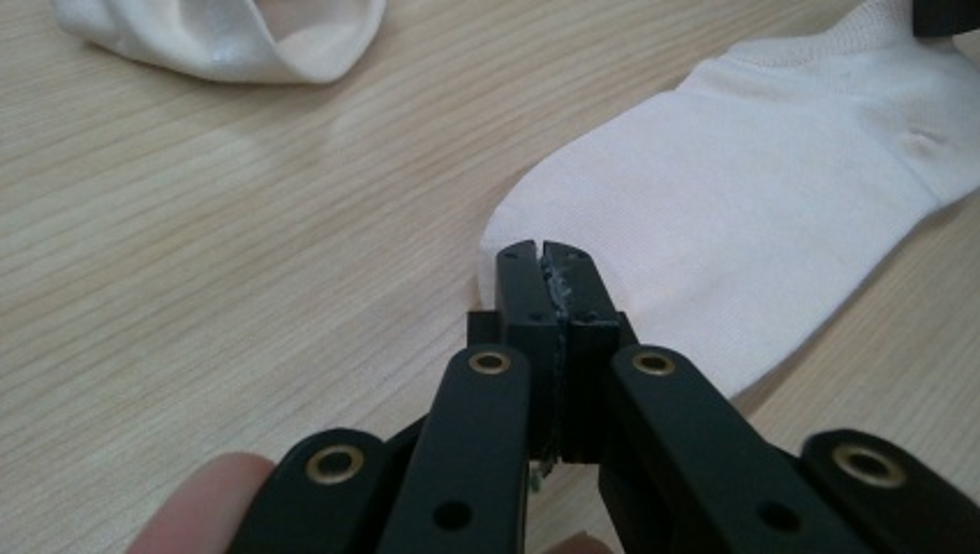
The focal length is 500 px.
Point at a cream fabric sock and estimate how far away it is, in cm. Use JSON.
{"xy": [740, 195], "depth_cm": 15.0}
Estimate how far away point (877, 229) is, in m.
0.15
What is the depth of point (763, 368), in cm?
12.0
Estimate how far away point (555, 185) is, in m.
0.14
